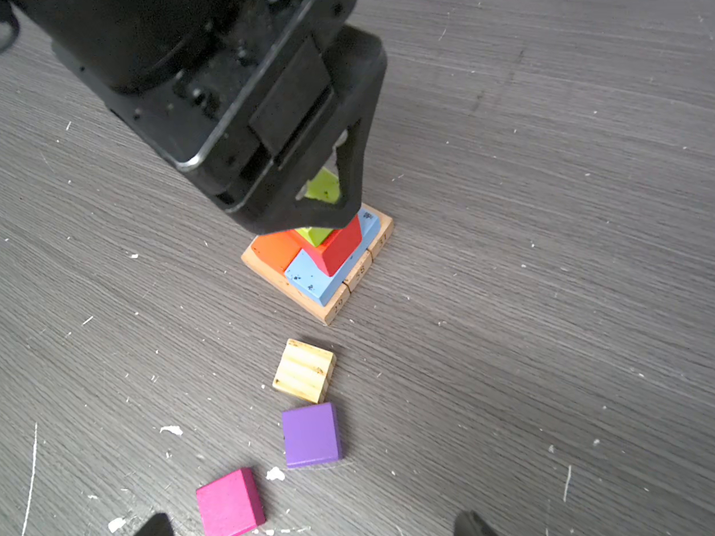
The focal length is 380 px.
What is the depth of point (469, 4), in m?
0.31
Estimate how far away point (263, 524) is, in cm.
21.8
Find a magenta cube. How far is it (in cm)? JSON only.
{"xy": [230, 503], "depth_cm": 21.2}
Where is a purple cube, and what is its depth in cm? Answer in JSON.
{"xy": [309, 425], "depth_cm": 21.5}
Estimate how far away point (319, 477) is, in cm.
22.0
